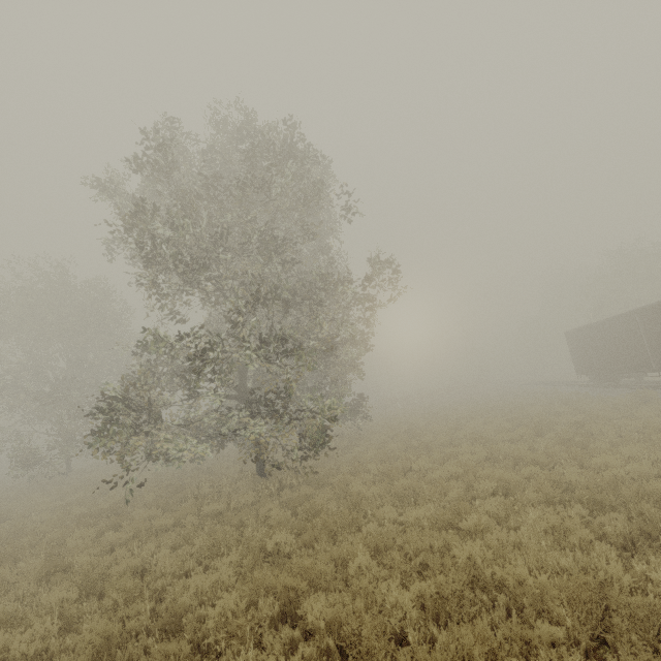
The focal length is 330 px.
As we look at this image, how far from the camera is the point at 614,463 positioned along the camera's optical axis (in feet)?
28.4

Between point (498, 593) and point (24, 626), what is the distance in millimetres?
7835

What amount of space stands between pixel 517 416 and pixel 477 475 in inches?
489

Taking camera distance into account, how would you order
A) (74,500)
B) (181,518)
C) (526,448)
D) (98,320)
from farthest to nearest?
1. (98,320)
2. (74,500)
3. (526,448)
4. (181,518)

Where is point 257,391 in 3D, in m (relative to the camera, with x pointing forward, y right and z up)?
(17.92, -3.95, -3.33)

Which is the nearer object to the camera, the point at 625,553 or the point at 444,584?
the point at 444,584

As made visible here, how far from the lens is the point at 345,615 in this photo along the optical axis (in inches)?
170

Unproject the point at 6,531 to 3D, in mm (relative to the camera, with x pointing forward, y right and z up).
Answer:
(11453, -11220, -6961)

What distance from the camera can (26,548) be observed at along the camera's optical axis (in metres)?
9.49

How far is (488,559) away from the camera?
5.37m

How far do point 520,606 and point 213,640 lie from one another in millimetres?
4369

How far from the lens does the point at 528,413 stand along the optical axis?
1972 centimetres

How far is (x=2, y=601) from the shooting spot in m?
6.86

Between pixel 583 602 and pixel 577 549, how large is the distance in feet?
4.44

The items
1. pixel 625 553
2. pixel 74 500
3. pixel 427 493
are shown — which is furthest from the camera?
pixel 74 500

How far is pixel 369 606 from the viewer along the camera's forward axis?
15.1ft

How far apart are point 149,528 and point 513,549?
1020cm

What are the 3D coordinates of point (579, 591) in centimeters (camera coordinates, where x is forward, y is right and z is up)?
(411, 310, -325)

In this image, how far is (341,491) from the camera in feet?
33.9

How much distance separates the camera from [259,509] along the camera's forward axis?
9.41 meters

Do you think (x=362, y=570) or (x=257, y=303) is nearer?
(x=362, y=570)

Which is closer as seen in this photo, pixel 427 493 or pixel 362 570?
pixel 362 570
